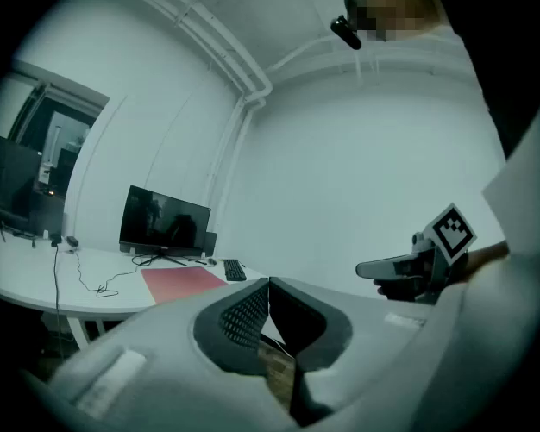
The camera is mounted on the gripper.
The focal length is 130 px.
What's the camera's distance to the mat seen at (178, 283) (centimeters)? about 59 centimetres
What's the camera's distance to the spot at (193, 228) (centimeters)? about 94 centimetres
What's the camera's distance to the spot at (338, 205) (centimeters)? about 101 centimetres
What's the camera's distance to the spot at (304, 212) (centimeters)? about 115 centimetres
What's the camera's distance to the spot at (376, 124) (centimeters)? about 92 centimetres
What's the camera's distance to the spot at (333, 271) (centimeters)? about 93 centimetres
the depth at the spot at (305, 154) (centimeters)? about 125 centimetres
